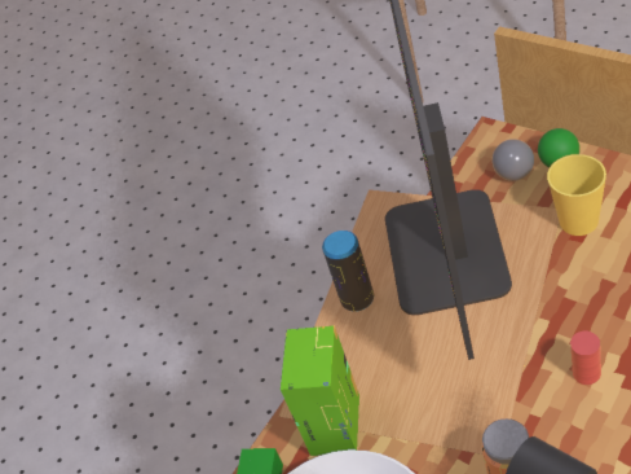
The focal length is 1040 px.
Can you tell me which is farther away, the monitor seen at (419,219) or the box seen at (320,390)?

the monitor

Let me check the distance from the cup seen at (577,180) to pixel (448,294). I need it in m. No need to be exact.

0.3 metres

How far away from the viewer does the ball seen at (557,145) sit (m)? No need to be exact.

1.6 metres

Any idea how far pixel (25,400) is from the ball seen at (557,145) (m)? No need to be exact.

1.4 metres

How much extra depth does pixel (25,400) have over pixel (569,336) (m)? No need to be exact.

0.9 metres

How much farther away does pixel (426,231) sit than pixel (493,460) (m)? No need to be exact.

0.4 metres

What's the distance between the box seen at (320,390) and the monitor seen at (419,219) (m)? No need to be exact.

0.4 metres

